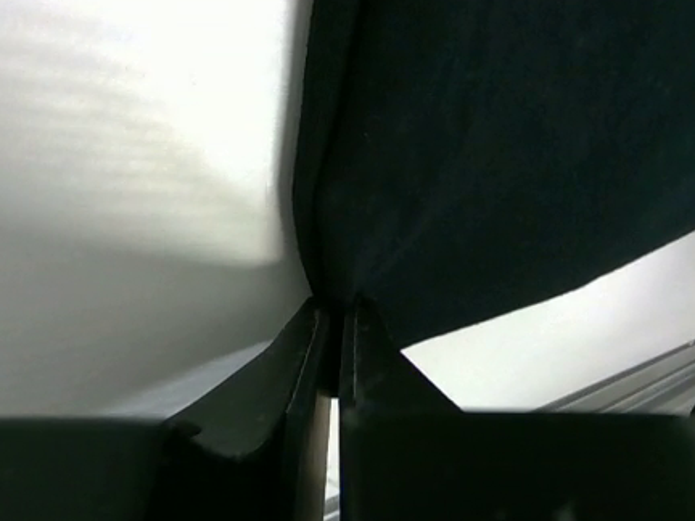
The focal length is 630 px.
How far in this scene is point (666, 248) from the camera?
1.003ft

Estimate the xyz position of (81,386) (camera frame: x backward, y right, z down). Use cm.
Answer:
(-11.8, -5.0, 2.3)

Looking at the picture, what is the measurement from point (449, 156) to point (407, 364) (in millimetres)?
68

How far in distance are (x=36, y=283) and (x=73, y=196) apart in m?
0.016

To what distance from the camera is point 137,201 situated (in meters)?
0.105

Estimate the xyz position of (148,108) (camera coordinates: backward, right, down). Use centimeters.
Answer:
(-9.8, -3.1, -2.4)

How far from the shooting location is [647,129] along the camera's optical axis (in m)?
0.213

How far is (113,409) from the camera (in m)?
0.126

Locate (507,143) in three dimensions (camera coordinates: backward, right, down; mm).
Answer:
(-166, 43, -31)

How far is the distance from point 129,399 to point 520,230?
124mm

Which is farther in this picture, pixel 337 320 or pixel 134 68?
pixel 337 320

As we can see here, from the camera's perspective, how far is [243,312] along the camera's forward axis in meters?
0.134

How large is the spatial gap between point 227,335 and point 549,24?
10.7 cm

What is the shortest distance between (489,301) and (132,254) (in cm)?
12.9

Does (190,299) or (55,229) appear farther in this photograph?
(190,299)

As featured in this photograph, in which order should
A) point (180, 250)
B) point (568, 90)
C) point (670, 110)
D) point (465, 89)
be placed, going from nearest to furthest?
point (180, 250)
point (465, 89)
point (568, 90)
point (670, 110)

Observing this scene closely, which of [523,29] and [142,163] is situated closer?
[142,163]

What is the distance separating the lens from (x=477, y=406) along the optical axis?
25.8 centimetres

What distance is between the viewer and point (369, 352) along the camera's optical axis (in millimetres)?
106

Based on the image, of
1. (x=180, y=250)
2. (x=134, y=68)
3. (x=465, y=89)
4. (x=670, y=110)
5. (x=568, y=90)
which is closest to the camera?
(x=134, y=68)

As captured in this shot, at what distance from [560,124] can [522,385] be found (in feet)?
0.453

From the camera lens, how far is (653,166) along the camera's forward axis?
0.231 meters

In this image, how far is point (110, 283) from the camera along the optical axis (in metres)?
0.110
